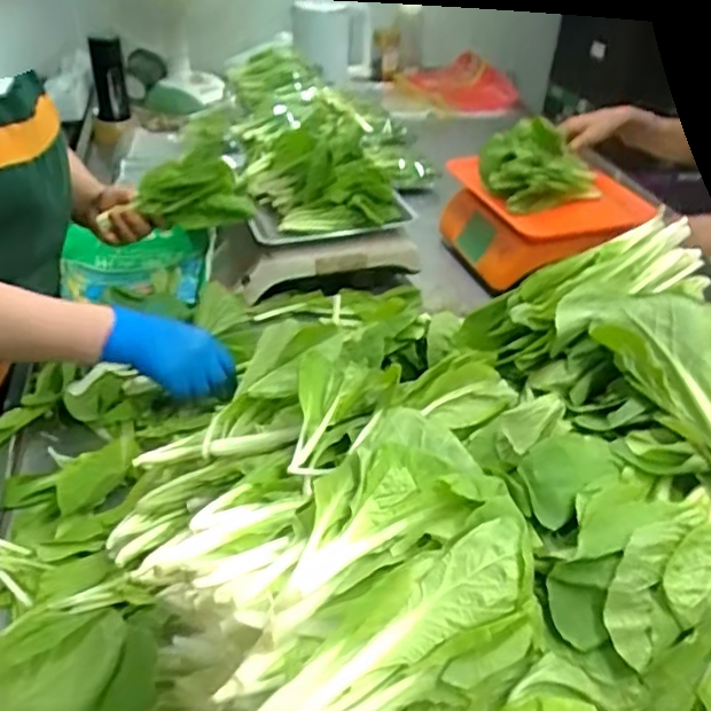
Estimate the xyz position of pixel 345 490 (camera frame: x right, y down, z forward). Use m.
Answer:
(-0.006, 0.079, 0.408)

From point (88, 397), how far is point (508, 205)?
0.660 metres

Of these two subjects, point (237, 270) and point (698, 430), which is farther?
point (237, 270)

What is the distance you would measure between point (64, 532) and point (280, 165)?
670 millimetres

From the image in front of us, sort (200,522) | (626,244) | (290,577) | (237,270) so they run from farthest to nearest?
1. (237,270)
2. (626,244)
3. (200,522)
4. (290,577)

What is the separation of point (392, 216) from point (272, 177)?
20.9 centimetres

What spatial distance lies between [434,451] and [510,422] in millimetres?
51

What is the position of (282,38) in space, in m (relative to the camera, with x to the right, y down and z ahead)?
(-0.201, -0.874, 1.906)

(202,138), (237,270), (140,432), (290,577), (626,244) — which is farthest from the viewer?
(202,138)

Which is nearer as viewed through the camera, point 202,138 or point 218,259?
point 218,259

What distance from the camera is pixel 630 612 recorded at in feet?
1.187

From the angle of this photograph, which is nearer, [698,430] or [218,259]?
[698,430]

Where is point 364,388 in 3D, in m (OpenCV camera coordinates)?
(0.007, 0.028, 0.592)

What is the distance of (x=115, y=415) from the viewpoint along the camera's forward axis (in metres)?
0.773

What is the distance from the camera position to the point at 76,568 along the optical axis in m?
0.604

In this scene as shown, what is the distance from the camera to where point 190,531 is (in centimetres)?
50.5

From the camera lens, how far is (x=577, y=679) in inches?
13.99

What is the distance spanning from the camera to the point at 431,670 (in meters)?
0.323

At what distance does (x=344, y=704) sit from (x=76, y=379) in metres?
0.627

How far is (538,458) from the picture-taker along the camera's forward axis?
412mm

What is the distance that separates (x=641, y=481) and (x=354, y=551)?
0.597ft

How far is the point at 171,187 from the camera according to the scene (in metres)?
0.844

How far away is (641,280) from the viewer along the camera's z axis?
54.8 centimetres
